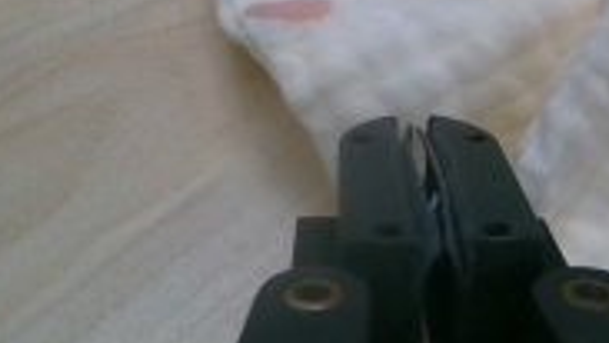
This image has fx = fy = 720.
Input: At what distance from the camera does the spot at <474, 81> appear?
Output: 4.4 inches
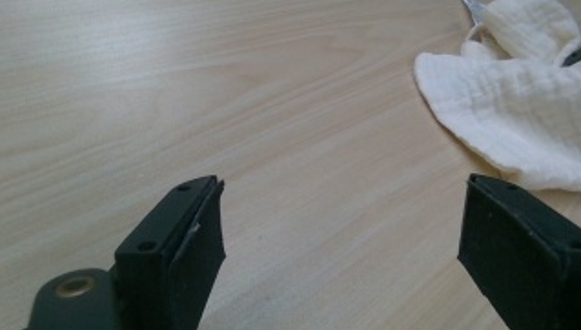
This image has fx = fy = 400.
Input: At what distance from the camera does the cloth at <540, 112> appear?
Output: 9.2 inches
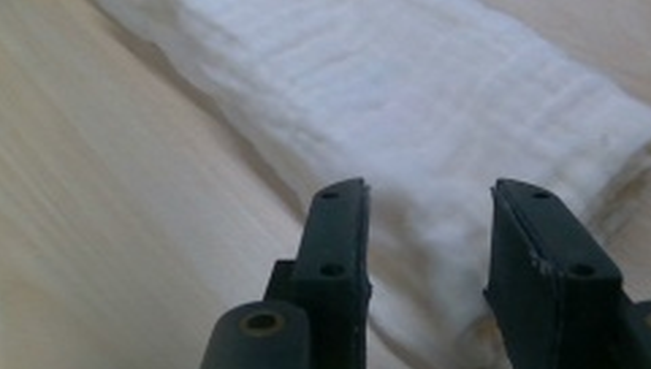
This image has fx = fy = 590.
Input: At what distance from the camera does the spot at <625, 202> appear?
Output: 5.0 inches
